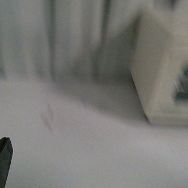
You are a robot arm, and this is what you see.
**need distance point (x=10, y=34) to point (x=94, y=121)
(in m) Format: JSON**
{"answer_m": 0.284}

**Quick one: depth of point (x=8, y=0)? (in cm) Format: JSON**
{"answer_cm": 47.4}

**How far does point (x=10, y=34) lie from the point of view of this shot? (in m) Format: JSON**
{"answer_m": 0.524}

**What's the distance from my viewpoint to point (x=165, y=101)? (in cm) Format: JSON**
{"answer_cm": 44.8}

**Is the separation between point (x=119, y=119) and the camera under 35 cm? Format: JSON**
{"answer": false}

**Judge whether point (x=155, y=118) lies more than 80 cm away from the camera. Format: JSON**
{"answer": false}

